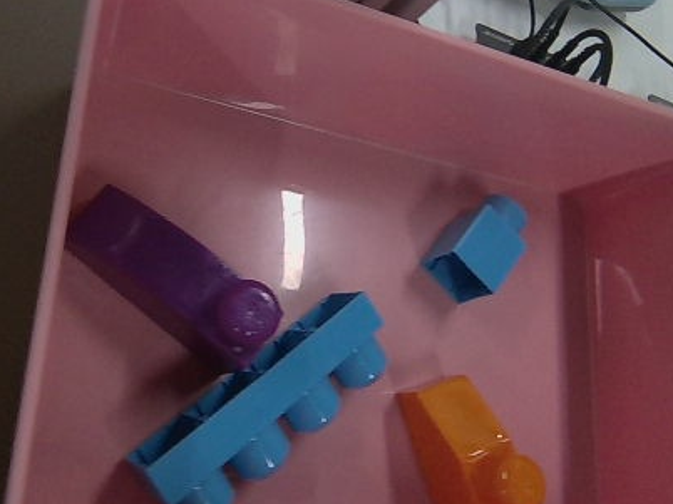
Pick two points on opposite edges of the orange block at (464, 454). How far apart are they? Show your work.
True size ≈ 4.5 cm
Endpoints: (420, 469), (509, 439)
Apparent size = √((509 - 420)² + (469 - 439)²) = 94 px
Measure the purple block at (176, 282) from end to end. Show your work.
True size ≈ 9.7 cm
Endpoints: (77, 216), (265, 342)
Apparent size = √((265 - 77)² + (342 - 216)²) = 226 px
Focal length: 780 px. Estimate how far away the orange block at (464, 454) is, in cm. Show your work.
Depth = focal length × true size / apparent size = 780 × 4.5 / 94 = 37.3 cm
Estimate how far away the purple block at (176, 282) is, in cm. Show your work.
Depth = focal length × true size / apparent size = 780 × 9.7 / 226 = 33.5 cm
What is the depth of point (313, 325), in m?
0.367
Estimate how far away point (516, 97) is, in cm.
37.2
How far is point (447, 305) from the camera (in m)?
0.417
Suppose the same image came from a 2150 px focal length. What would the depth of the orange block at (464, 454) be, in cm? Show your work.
Depth = focal length × true size / apparent size = 2150 × 4.5 / 94 = 102.9 cm
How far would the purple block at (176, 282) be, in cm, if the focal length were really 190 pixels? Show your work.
Depth = focal length × true size / apparent size = 190 × 9.7 / 226 = 8.2 cm
